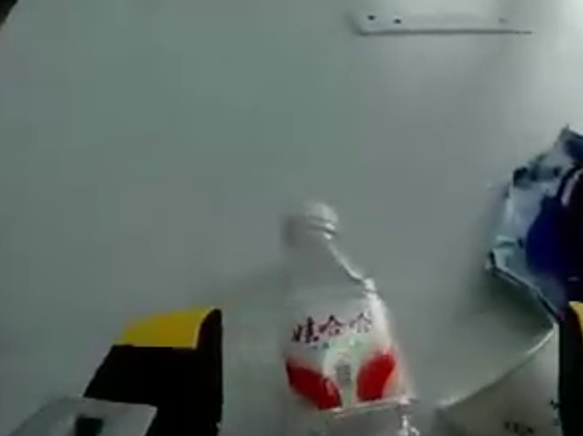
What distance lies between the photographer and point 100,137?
301 mm

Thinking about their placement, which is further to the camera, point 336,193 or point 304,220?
point 336,193

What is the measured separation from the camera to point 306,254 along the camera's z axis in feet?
0.659

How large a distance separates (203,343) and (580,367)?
0.277ft

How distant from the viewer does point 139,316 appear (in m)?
0.221

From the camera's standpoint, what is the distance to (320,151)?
308 millimetres

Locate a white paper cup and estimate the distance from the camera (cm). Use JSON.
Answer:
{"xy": [522, 415], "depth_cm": 13.9}

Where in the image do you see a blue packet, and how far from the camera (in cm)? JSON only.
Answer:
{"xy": [562, 232], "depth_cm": 23.6}

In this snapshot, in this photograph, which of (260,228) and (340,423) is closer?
(340,423)

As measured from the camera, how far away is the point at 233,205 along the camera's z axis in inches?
10.74

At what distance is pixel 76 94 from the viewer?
33.1 centimetres

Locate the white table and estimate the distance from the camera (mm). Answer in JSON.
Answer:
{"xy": [181, 111], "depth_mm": 325}

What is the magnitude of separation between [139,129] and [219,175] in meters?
0.081

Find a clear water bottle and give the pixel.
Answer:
(349, 411)

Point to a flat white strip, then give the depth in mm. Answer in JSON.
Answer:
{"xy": [439, 22], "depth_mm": 468}

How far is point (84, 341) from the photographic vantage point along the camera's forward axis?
8.16 inches

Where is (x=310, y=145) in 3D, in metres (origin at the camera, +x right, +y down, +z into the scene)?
(0.014, -0.054, 0.311)

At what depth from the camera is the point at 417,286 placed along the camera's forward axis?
24.2 centimetres

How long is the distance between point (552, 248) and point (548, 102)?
0.227 metres

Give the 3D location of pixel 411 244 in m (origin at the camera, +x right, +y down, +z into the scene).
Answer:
(0.076, 0.018, 0.261)

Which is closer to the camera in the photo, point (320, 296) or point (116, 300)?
point (320, 296)

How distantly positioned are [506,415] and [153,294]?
18.7cm
